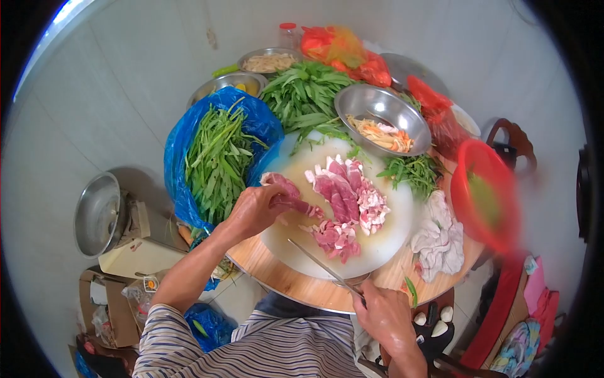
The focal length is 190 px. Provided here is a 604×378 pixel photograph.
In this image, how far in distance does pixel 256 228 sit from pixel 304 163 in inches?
9.44

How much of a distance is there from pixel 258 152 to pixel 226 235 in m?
0.266

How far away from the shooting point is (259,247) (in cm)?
44.2

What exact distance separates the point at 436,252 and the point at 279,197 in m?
0.405

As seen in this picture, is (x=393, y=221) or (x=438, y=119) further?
(x=438, y=119)

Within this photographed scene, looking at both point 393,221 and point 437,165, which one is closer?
point 393,221

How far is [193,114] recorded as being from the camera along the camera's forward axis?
0.427m

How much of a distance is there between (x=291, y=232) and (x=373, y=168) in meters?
0.281

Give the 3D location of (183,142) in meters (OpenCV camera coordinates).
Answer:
(-0.283, -0.128, 0.421)

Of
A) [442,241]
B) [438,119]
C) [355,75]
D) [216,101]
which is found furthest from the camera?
[355,75]

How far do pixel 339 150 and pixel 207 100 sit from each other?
15.67 inches

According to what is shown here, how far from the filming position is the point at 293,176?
49.0 centimetres

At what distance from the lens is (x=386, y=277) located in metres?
0.402

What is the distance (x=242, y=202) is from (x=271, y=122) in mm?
242

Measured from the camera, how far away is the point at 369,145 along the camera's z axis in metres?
0.484

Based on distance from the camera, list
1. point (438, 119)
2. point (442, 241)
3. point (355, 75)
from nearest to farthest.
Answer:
point (442, 241) → point (438, 119) → point (355, 75)

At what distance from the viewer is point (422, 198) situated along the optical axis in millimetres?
463

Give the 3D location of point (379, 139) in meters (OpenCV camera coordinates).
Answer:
(0.235, -0.150, 0.491)

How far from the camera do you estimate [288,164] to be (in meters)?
0.508

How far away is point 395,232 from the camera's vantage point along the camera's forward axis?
418mm

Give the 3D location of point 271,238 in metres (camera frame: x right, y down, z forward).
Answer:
(-0.054, 0.101, 0.421)

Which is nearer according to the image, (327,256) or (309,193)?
(327,256)

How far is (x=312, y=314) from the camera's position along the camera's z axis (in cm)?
47.1
